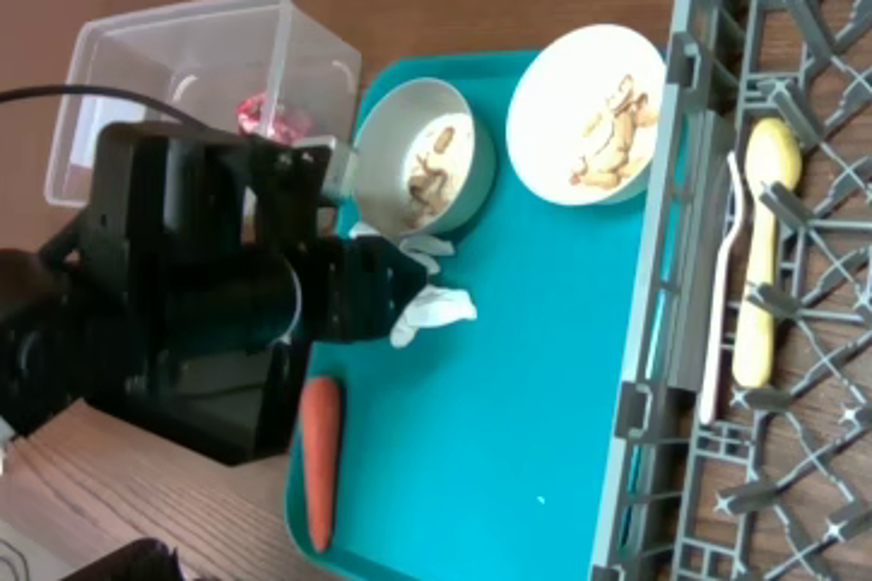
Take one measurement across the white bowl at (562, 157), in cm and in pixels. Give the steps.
Real size ≈ 11.9 cm
Edges: (571, 203), (596, 24)
Apparent size = √((596 − 571)² + (203 − 24)²) = 181 px
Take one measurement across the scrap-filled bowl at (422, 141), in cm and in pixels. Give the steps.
Real size ≈ 11.6 cm
Edges: (423, 80), (423, 232)
Apparent size = 232 − 80 = 152 px
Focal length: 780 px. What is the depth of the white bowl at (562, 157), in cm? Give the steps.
Distance = focal length × real size ÷ apparent size = 780 × 11.9 ÷ 181 = 51.3 cm
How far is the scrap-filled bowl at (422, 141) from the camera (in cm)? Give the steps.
Distance = focal length × real size ÷ apparent size = 780 × 11.6 ÷ 152 = 59.5 cm
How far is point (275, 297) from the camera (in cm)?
45.1
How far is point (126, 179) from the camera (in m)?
0.370
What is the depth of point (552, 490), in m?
0.528
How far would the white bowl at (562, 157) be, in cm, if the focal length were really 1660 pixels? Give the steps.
Distance = focal length × real size ÷ apparent size = 1660 × 11.9 ÷ 181 = 109.1 cm
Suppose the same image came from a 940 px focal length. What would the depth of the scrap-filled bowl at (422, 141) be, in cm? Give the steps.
Distance = focal length × real size ÷ apparent size = 940 × 11.6 ÷ 152 = 71.7 cm
